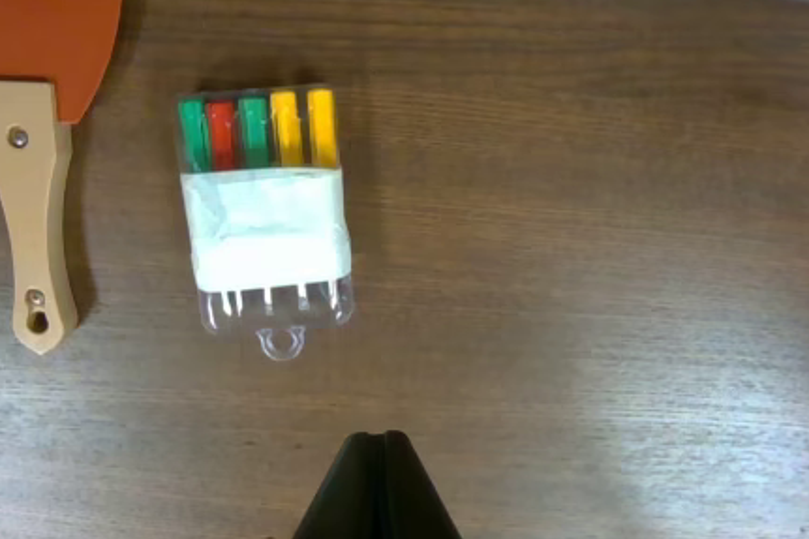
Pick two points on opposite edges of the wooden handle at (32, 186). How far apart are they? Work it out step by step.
Physical size ≈ 12.4 cm
Endpoints: (17, 81), (55, 347)
Size in the image = √((55 - 17)² + (347 - 81)²) = 269 px
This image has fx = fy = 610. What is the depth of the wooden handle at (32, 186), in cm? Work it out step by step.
Depth = focal length × physical size / size in the image = 610 × 12.4 / 269 = 28.1 cm
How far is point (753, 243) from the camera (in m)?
0.300
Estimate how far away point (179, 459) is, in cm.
32.9
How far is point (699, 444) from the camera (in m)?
0.330
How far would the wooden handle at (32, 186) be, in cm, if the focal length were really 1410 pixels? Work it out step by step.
Depth = focal length × physical size / size in the image = 1410 × 12.4 / 269 = 65.0 cm
